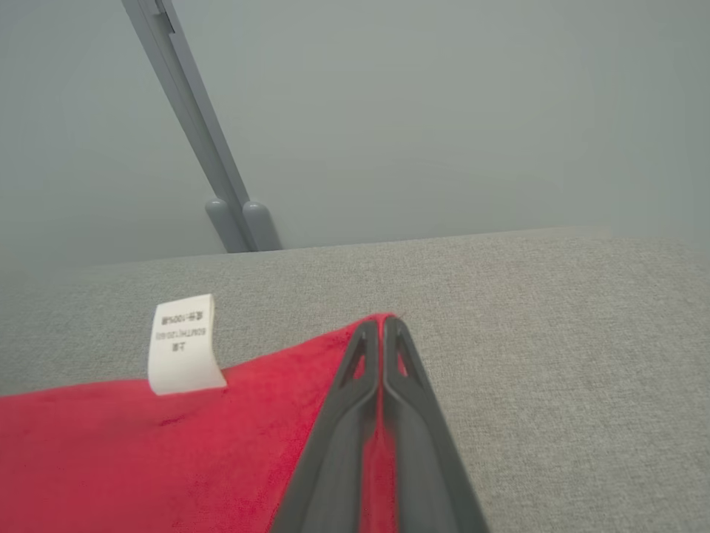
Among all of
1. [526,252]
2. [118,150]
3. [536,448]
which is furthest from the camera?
[118,150]

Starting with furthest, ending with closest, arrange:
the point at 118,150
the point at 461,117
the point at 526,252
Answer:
the point at 118,150 > the point at 461,117 > the point at 526,252

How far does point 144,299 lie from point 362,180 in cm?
34.6

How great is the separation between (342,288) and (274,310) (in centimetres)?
4.9

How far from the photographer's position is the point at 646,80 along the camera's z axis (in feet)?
1.360

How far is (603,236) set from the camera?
0.283 m

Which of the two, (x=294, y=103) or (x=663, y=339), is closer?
(x=663, y=339)

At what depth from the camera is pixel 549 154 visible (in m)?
0.489

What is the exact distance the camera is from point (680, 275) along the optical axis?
0.244 meters

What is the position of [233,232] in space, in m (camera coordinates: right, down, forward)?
(-0.203, -0.055, 0.627)

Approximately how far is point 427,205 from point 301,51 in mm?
259

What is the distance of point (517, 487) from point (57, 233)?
2.566 ft

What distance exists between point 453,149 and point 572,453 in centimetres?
41.4

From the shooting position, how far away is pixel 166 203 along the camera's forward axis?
1.978ft

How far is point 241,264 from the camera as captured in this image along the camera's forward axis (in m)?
0.301

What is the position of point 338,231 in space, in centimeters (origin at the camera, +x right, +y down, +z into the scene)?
(-2.7, -5.7, 60.7)

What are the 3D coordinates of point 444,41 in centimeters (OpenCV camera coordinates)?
(9.9, -24.6, 41.4)

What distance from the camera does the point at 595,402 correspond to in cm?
18.2

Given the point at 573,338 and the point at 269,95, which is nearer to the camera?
the point at 573,338

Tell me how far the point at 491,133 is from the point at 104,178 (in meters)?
0.563

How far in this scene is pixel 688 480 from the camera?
5.93 inches

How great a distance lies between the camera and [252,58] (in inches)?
17.42

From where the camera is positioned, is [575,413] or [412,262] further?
[412,262]
